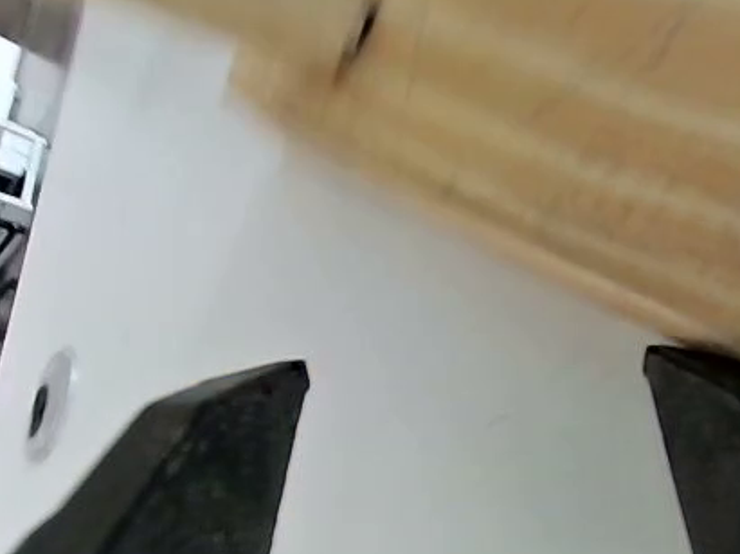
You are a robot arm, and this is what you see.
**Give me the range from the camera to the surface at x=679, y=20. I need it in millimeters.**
92 mm

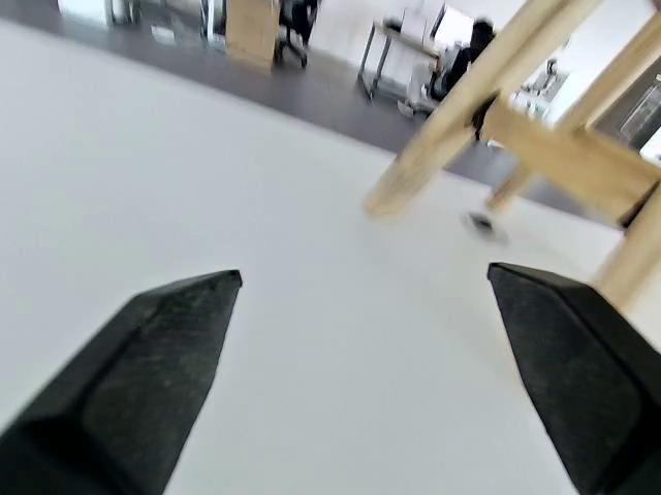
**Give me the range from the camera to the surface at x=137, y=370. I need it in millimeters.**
57 mm

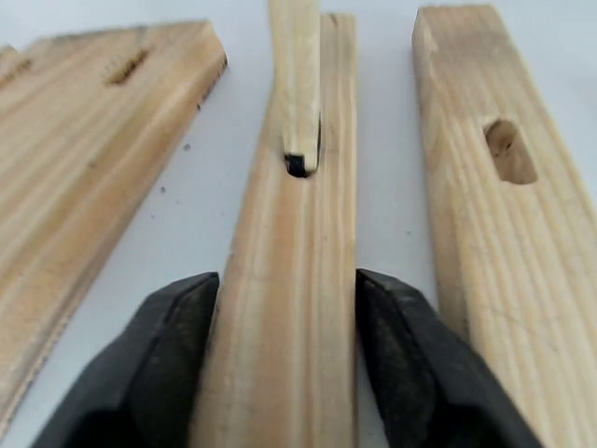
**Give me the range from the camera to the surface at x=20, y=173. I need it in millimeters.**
122 mm

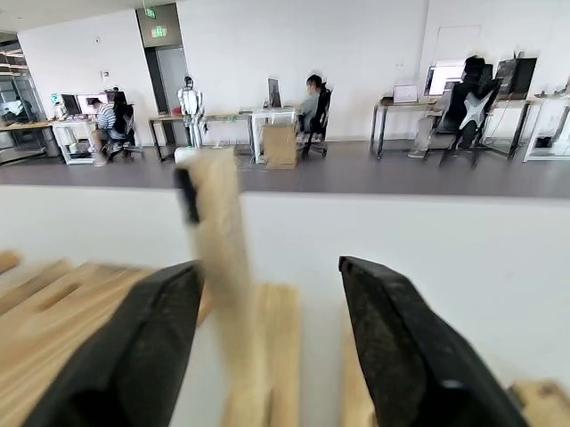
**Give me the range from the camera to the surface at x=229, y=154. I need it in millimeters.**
90 mm

